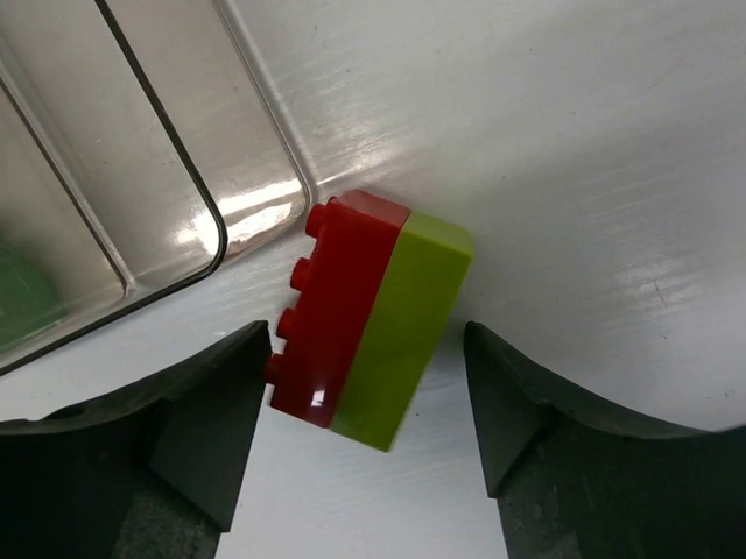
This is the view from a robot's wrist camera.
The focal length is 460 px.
Q: Which lateral direction decreases the gripper's distance from the yellow-green lego @ (408,326)?
A: right
Q: Considering the location of the red lego @ (332,315), what displacement along the camera's left/right, up/down and forward/back would the yellow-green lego @ (408,326) need to reach it? (in centimeters) Positive means left and down and forward.
A: [2.0, -0.3, 0.2]
